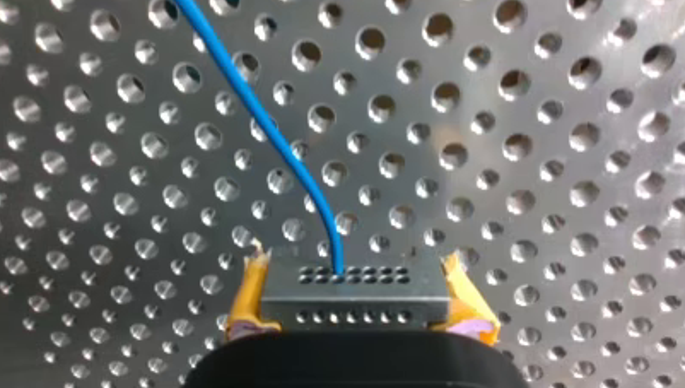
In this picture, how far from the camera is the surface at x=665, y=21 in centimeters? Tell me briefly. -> Close to 14.5 centimeters.
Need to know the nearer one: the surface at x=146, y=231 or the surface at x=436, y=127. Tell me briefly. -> Pretty sure it's the surface at x=436, y=127.
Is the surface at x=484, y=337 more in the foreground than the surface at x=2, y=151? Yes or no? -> yes
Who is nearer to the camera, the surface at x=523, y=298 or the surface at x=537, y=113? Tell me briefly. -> It looks like the surface at x=537, y=113 is nearer.
